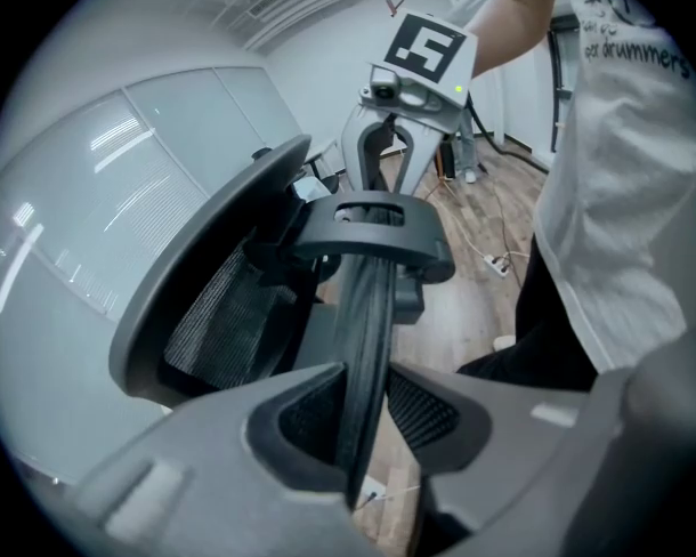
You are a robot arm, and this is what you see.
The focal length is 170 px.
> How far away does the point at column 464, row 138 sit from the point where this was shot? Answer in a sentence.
The point at column 464, row 138 is at a depth of 141.5 centimetres.
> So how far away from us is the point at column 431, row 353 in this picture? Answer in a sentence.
The point at column 431, row 353 has a depth from the camera of 93.3 centimetres.
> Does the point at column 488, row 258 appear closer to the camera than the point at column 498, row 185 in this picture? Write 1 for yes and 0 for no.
1
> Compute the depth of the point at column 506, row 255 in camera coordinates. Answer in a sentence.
From where the picture was taken, the point at column 506, row 255 is about 103.2 centimetres away.
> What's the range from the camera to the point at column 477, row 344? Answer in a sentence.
Looking through the camera, the point at column 477, row 344 is about 85.4 centimetres away.
